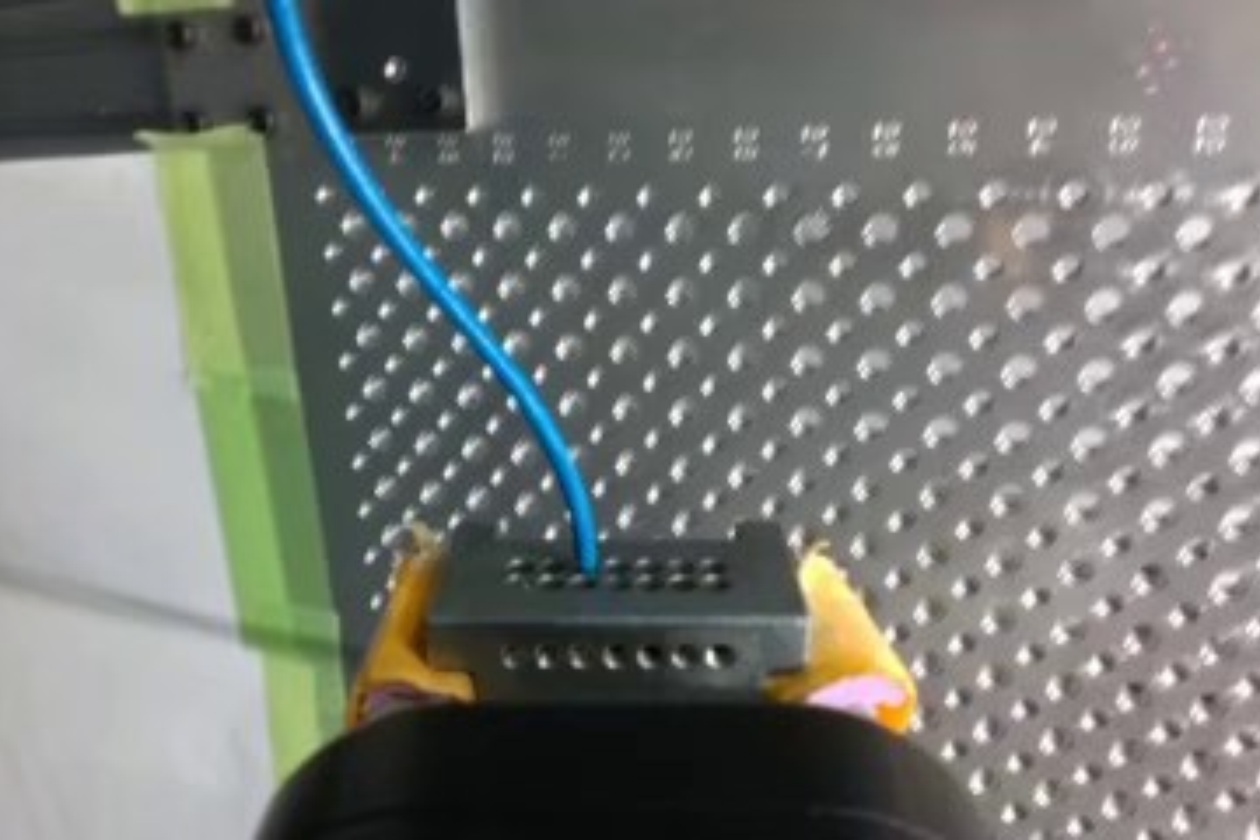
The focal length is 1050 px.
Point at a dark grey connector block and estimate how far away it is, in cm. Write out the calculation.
Position in the image: (617, 596)
Edges: (428, 614), (803, 610)
Span in pixels = √((803 − 428)² + (614 − 610)²) = 375 px
Actual span ≈ 4.0 cm
Distance = focal length × actual span / span in pixels = 1050 × 4.0 / 375 = 11.2 cm
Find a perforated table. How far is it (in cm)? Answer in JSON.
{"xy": [992, 351], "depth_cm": 30.3}
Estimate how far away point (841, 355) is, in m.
0.32
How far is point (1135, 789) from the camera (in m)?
0.33
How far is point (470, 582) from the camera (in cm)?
11.8
